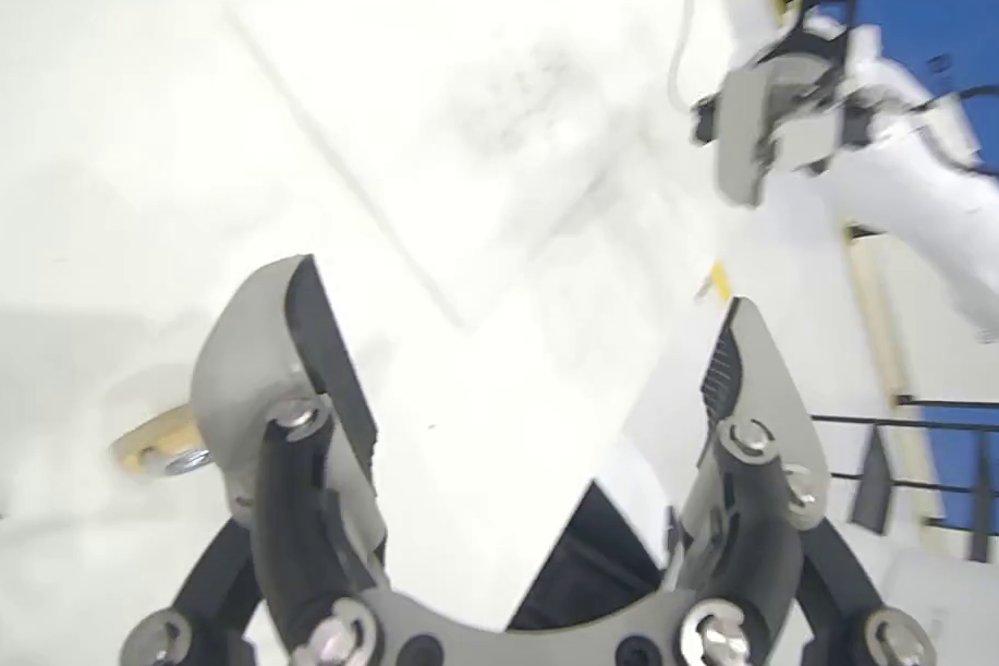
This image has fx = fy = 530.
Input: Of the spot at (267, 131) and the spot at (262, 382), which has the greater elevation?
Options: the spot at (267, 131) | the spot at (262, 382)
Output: the spot at (262, 382)
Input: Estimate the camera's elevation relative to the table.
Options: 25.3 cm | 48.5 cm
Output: 25.3 cm
